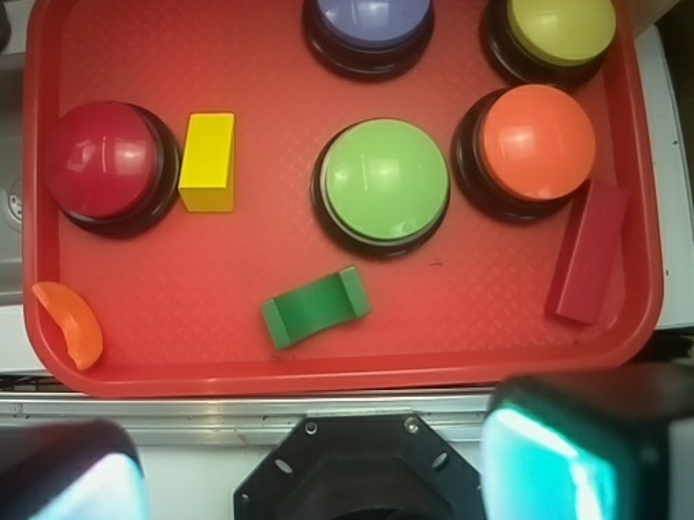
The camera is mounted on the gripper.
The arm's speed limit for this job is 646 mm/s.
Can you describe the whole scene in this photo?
A red tray with a textured surface holds several round, domed buttons with dark bases, along with a few colourful blocks and a curved orange piece. Parts of the gripper show along the bottom edge, with blurry dark fingers at the left and right and a black plate between them. A metal strip runs just below the tray.
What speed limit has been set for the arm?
The arm's speed limit is 646 mm/s.
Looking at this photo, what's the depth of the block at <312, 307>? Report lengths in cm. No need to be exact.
28
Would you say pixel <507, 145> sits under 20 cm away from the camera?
no
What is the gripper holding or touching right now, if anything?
Nothing.
